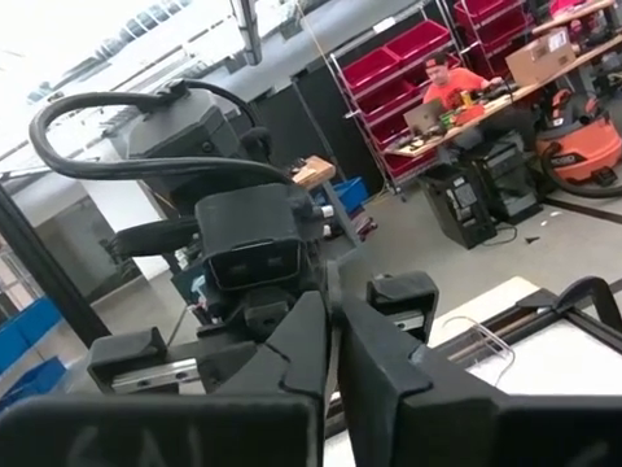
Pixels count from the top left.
[request] what's the gap in depth from the spot at [443, 340] to the spot at [316, 109]
[reply] Roughly 387 cm
[request] Give me the range from the camera to the spot at [88, 82].
[reply] Roughly 399 cm
[request] Report the depth value at the spot at [103, 344].
[reply] Roughly 21 cm
[request] How far is the spot at [92, 292] from me, looking through this camera?
[reply] Roughly 489 cm
[request] Camera-to-spot at [9, 139] range?
[reply] Roughly 419 cm
[request] Is distance camera to the spot at [170, 235] smaller than 11 cm? Yes or no?
[reply] No
